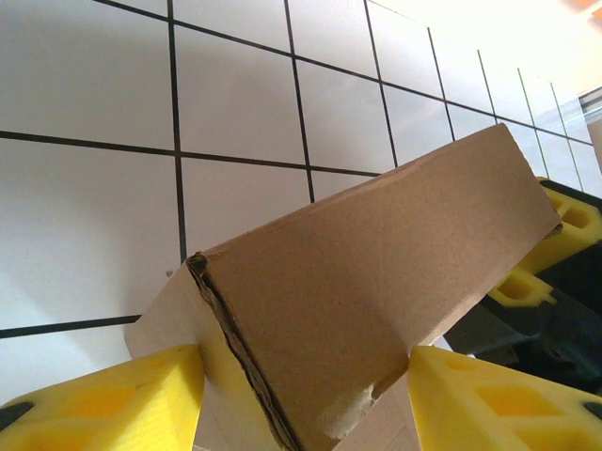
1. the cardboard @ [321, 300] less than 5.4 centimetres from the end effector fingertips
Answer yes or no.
yes
